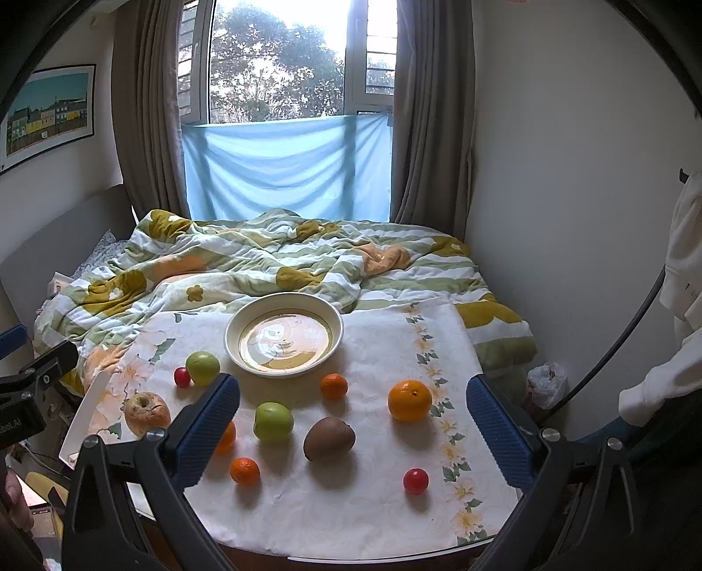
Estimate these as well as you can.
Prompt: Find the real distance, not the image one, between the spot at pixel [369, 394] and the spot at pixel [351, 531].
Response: Close to 19.9 centimetres.

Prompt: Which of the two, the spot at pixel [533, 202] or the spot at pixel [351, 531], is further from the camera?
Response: The more distant is the spot at pixel [533, 202].

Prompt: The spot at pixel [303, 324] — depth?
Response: About 47.9 centimetres.

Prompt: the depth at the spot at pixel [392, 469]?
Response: 27.8 centimetres, roughly.

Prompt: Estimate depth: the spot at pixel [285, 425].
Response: About 28.8 centimetres from the camera.

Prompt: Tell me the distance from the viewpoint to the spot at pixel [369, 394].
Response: Somewhere near 37.2 centimetres.

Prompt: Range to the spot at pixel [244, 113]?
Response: 123.1 centimetres.

